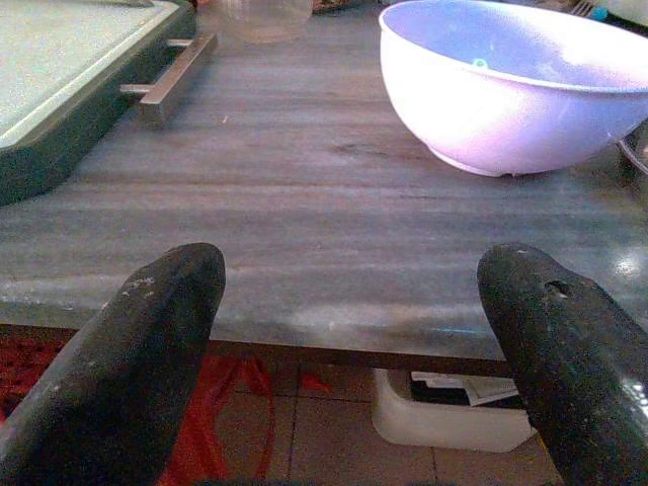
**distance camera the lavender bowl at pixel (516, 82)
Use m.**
0.153

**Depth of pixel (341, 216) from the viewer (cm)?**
18.8

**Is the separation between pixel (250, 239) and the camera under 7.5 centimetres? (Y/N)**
N

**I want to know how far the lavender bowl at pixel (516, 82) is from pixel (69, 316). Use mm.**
186

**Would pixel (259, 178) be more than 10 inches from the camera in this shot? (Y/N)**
N

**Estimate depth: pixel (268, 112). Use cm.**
25.6

